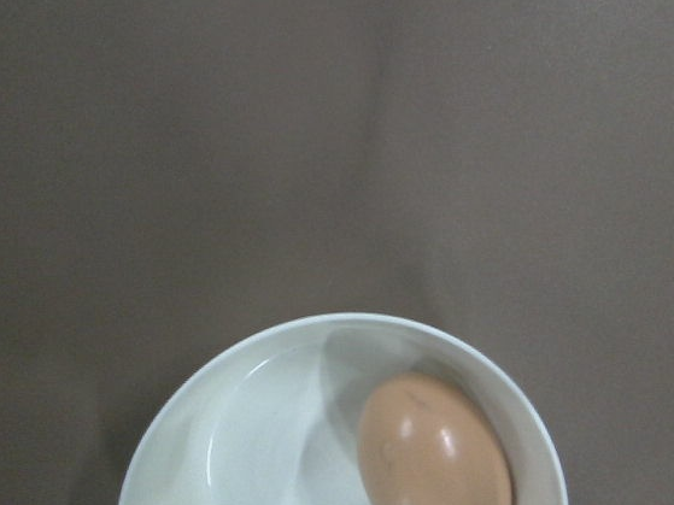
camera range to the spot at (308, 169):
18.8 centimetres
straight-line distance the spot at (256, 457) to the spot at (81, 30):
15.2 centimetres
measured depth of the spot at (256, 457):
18.9 centimetres
the spot at (661, 346) depth value:
20.3 centimetres
depth to the spot at (646, 147):
19.8 centimetres
est. distance the spot at (646, 147) to the spot at (308, 169):
11.9 centimetres
true distance the spot at (661, 346) to the spot at (174, 197):
17.9 centimetres
camera range to the spot at (15, 206):
18.1 centimetres
